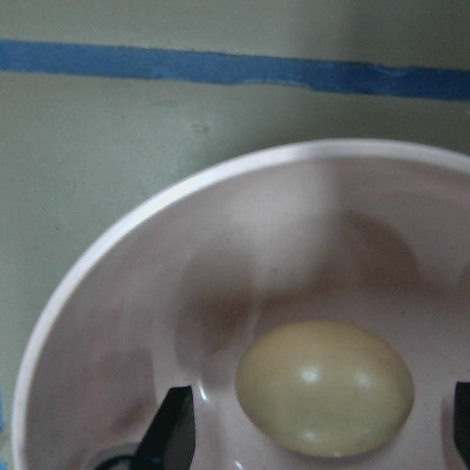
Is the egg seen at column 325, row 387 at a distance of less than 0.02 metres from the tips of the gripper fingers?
Nope
